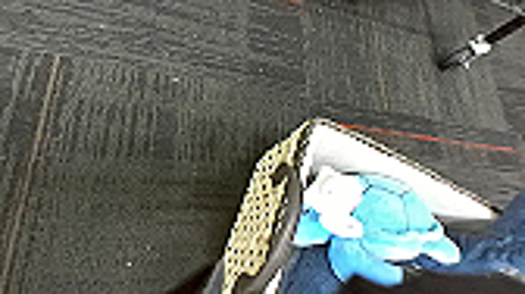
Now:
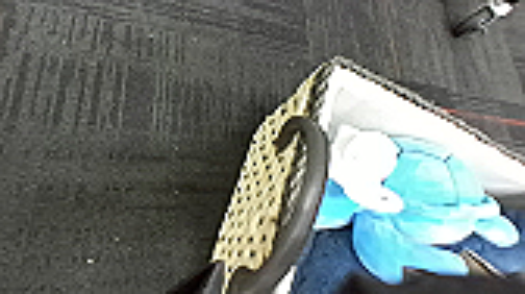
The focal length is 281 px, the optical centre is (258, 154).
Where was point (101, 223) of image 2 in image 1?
[137, 234]
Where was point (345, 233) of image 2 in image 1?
[323, 249]
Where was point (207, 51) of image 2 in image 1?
[220, 92]
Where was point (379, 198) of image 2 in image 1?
[346, 226]
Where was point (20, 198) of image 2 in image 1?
[78, 214]
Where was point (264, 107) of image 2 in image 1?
[265, 139]
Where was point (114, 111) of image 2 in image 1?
[145, 144]
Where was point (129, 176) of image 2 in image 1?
[158, 197]
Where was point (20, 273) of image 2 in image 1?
[78, 272]
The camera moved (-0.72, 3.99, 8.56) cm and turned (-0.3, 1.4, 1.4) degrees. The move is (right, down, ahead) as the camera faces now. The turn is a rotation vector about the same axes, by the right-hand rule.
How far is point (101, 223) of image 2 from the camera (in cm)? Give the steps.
In image 1: (137, 234)
Lens distortion: small
Corrected for the turn = (137, 234) rotated by (0.3, -1.4, -1.4) degrees = (131, 236)
Parallax in x = 131 − 101 = 30 px
Pixels from centre = 131 − 258 = -127 px
Depth = (focal length × move right − pixels from centre × move ahead) / parallax = (281 × (-0.72) − (-127) × 8.56) / 30 = (-202.32 − (-1087.12)) / 30 = 884.8 / 30 = 29.5 cm
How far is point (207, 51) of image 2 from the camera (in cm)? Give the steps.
In image 1: (220, 92)
Lens distortion: small
Corrected for the turn = (220, 92) rotated by (0.3, -1.4, -1.4) degrees = (211, 91)
Parallax in y = 91 − 51 = 40 px
Pixels from centre = 91 − 154 = -63 px
Depth = (focal length × move down − pixels from centre × move ahead) / parallax = (281 × 3.99 − (-63) × 8.56) / 40 = (1121.19 − (-539.28)) / 40 = 1660.47 / 40 = 41.5 cm
